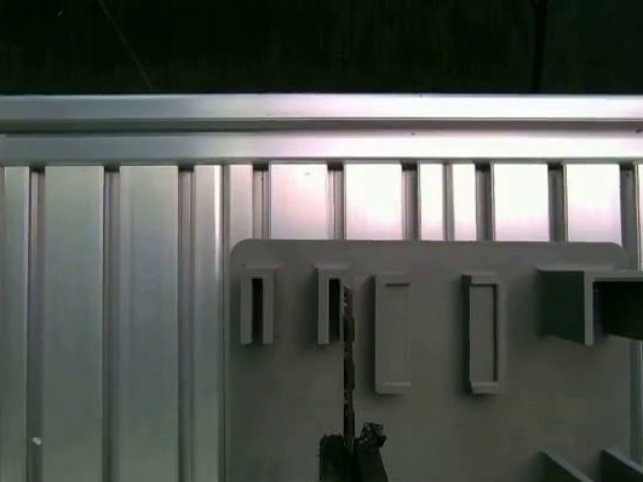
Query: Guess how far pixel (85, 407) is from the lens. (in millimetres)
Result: ~245 mm.
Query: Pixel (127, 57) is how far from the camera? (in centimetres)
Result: ~107.0 cm.
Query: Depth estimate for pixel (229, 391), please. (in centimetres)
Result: ~24.4 cm.
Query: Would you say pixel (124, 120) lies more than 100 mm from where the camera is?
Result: Yes.
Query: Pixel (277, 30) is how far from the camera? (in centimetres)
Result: ~108.3 cm.
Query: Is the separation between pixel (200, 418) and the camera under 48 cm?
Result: Yes.
